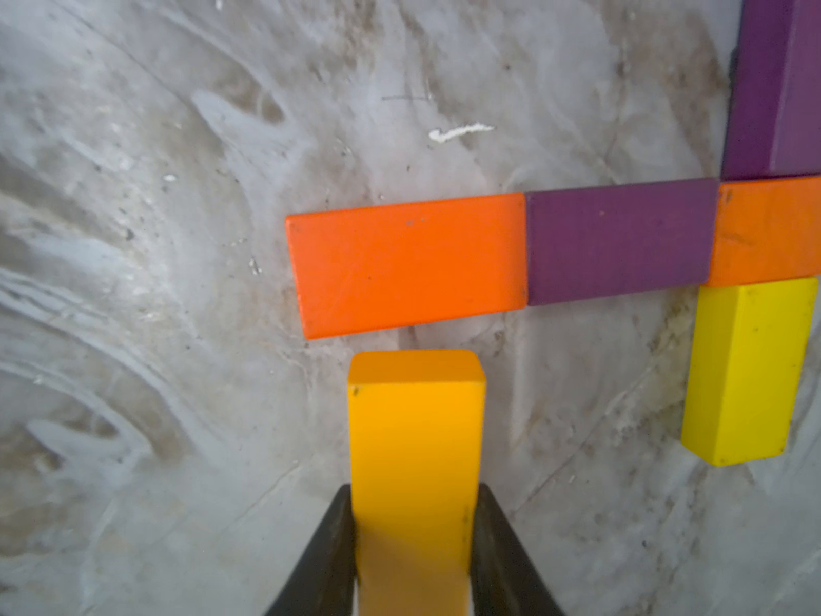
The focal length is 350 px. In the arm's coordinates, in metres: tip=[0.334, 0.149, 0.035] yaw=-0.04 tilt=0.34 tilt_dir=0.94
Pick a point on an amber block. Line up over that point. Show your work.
Amber block: at (414, 426)
Going straight down, the gripper lands at: (416, 502)
Offset right in the picture ≈ -0.004 m
Offset up in the picture ≈ 0.030 m
Picture right, in the arm's axes = (cos(yaw), sin(yaw)) = (cos(-0.04), sin(-0.04)) = (0.999, -0.040)
Picture up, in the arm's axes = (-sin(yaw), cos(yaw)) = (0.040, 0.999)
Move = offset right × picture right + offset up × picture up = -0.004 × (0.999, -0.040) + 0.030 × (0.040, 0.999) = (-0.003, 0.030) m
Target = tip + move = (0.334, 0.149) + (-0.003, 0.030) = (0.331, 0.179) m
Distance to move = √((-0.003)² + 0.030²) = 0.030 m
Lined up to begin with (within 0.02 m)? 0.030 ≥ 0.02, so no
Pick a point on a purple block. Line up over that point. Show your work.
Purple block: at (798, 85)
Going straight down, the gripper lands at: (416, 502)
Offset right in the picture ≈ 0.105 m
Offset up in the picture ≈ 0.106 m
Picture right, in the arm's axes = (cos(yaw), sin(yaw)) = (cos(-0.04), sin(-0.04)) = (0.999, -0.040)
Picture up, in the arm's axes = (-sin(yaw), cos(yaw)) = (0.040, 0.999)
Move = offset right × picture right + offset up × picture up = 0.105 × (0.999, -0.040) + 0.106 × (0.040, 0.999) = (0.109, 0.102) m
Target = tip + move = (0.334, 0.149) + (0.109, 0.102) = (0.443, 0.251) m
Distance to move = √(0.109² + 0.102²) = 0.149 m
Lined up to begin with (within 0.02 m)? 0.149 ≥ 0.02, so no
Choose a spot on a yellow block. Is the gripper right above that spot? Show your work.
Yellow block: at (750, 367)
Going straight down, the gripper lands at: (416, 502)
Offset right in the picture ≈ 0.112 m
Offset up in the picture ≈ 0.028 m
Picture right, in the arm's axes = (cos(yaw), sin(yaw)) = (cos(-0.04), sin(-0.04)) = (0.999, -0.040)
Picture up, in the arm's axes = (-sin(yaw), cos(yaw)) = (0.040, 0.999)
Move = offset right × picture right + offset up × picture up = 0.112 × (0.999, -0.040) + 0.028 × (0.040, 0.999) = (0.113, 0.023) m
Target = tip + move = (0.334, 0.149) + (0.113, 0.023) = (0.447, 0.172) m
Distance to move = √(0.113² + 0.023²) = 0.115 m
Lined up (within 0.02 m)? 0.115 ≥ 0.02, so no
